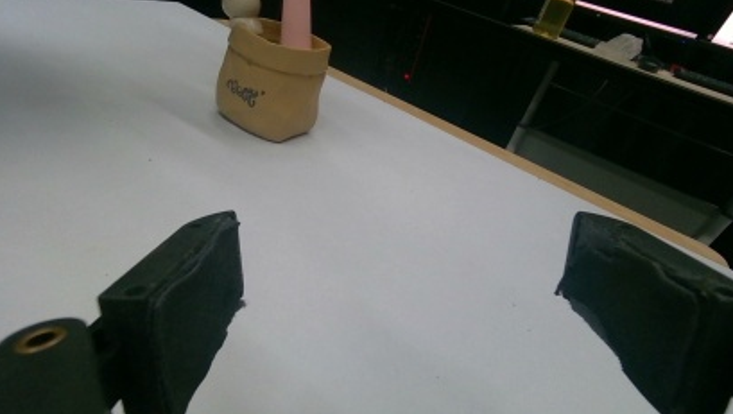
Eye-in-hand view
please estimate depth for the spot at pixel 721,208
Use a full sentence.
The spot at pixel 721,208 sits 1.381 m from the camera.

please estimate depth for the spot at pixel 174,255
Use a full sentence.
The spot at pixel 174,255 sits 0.071 m from the camera.

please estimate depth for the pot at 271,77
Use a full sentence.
The pot at 271,77 sits 0.287 m from the camera.

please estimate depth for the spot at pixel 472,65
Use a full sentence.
The spot at pixel 472,65 sits 1.640 m from the camera.

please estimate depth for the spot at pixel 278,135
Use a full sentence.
The spot at pixel 278,135 sits 0.312 m from the camera.

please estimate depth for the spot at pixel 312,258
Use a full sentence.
The spot at pixel 312,258 sits 0.217 m from the camera.

